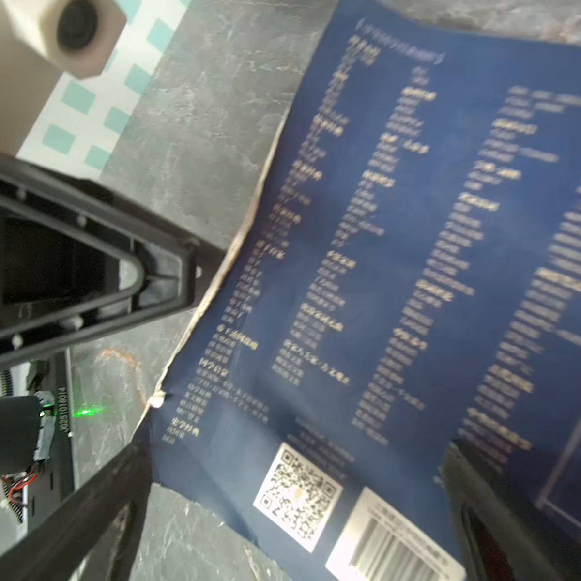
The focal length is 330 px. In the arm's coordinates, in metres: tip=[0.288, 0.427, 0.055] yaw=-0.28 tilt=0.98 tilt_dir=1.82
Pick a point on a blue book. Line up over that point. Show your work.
Blue book: at (514, 198)
Going straight down, the gripper lands at: (357, 454)
Gap right in the picture ≈ 0.065 m
Gap up in the picture ≈ 0.079 m
Picture right, in the arm's axes = (cos(yaw), sin(yaw)) = (cos(-0.28), sin(-0.28)) = (0.961, -0.276)
Picture up, in the arm's axes = (-sin(yaw), cos(yaw)) = (0.276, 0.961)
Move = gap right × picture right + gap up × picture up = 0.065 × (0.961, -0.276) + 0.079 × (0.276, 0.961) = (0.084, 0.058) m
Goal = tip + move = (0.288, 0.427) + (0.084, 0.058) = (0.372, 0.485) m
Length of the move = √(0.084² + 0.058²) = 0.102 m
Lined up before moving (within 0.02 m)? 0.102 ≥ 0.02, so no
